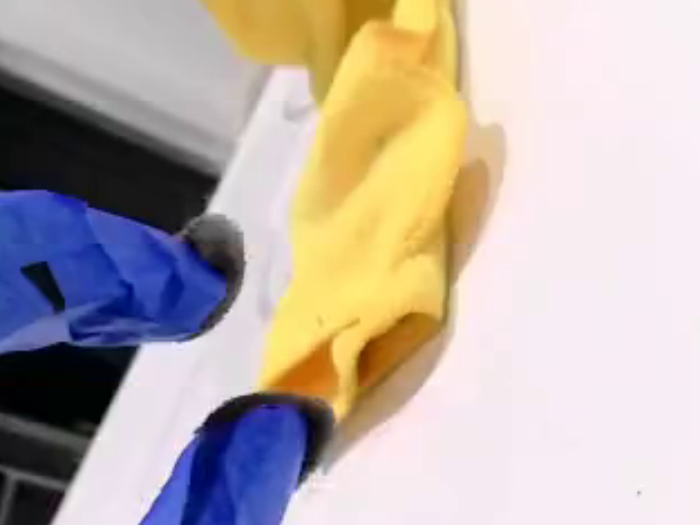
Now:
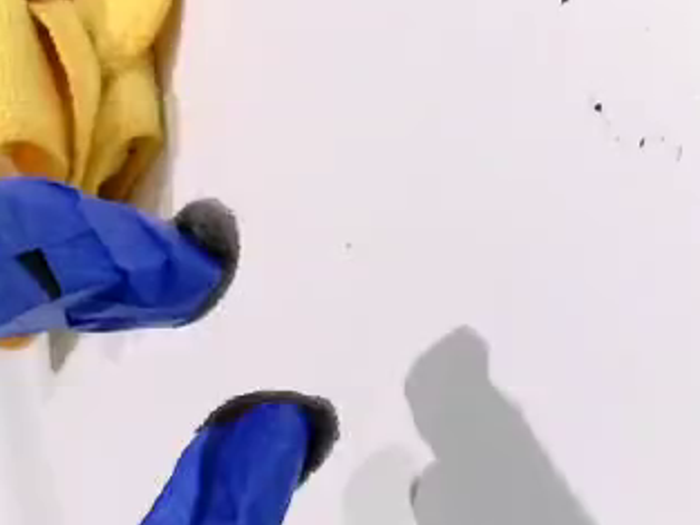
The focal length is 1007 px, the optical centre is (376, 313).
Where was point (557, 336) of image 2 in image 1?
out of view
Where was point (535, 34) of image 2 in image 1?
out of view
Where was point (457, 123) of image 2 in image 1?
out of view
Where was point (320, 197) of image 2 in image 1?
[617, 444]
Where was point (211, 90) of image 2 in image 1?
[506, 305]
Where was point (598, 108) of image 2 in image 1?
out of view
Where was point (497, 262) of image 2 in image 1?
out of view
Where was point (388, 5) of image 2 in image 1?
out of view
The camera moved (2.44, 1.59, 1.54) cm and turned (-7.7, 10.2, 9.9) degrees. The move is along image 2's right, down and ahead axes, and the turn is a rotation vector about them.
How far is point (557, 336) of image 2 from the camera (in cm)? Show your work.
Same point in image 1: out of view, so can't triangulate
Depth by eye ≈ 14.0 cm
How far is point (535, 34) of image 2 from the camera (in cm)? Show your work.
Same point in image 1: out of view, so can't triangulate
Depth by eye ≈ 15.2 cm
